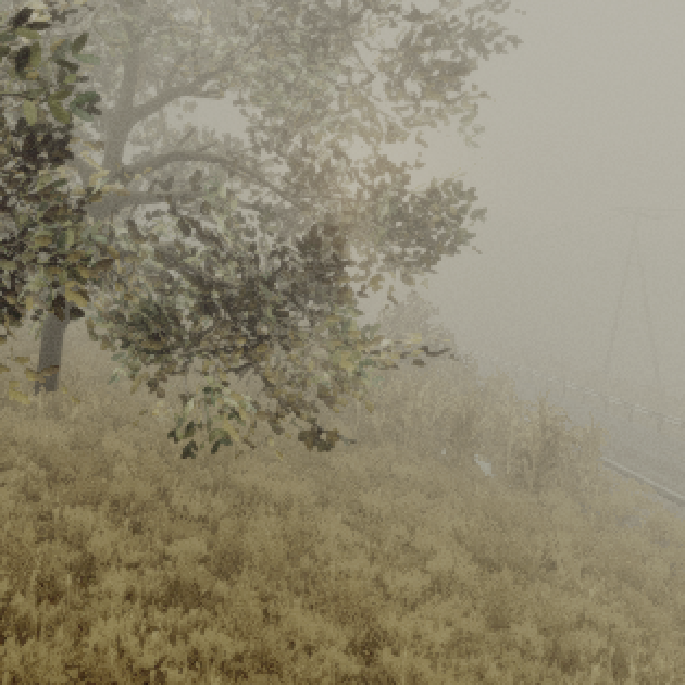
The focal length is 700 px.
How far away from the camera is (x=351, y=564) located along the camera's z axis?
336 inches

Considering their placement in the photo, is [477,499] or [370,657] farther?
[477,499]

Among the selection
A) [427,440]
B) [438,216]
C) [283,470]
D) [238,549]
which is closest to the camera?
[238,549]

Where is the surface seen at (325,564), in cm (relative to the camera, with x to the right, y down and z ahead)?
(-30, 258, 895)

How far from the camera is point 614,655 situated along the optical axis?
8.90 meters

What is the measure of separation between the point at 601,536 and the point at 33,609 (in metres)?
8.99

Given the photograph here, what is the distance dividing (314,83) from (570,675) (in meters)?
7.53

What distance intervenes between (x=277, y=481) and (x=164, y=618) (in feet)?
12.5

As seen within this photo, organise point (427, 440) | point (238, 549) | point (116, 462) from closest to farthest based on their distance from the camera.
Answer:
1. point (238, 549)
2. point (116, 462)
3. point (427, 440)

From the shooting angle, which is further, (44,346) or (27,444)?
(44,346)

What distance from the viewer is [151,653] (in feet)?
18.3

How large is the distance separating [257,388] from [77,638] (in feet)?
42.3

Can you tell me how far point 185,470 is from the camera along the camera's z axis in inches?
400

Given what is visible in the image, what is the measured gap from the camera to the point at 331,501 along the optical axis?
449 inches

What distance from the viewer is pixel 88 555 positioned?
746cm

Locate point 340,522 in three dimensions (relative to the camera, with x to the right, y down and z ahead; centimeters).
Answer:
(-13, 240, 1022)

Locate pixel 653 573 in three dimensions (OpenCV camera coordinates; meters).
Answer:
(4.25, 3.12, 11.34)

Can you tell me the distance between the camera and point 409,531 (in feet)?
35.4

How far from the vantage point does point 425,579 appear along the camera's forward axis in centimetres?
844

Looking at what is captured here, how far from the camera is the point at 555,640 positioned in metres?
8.62
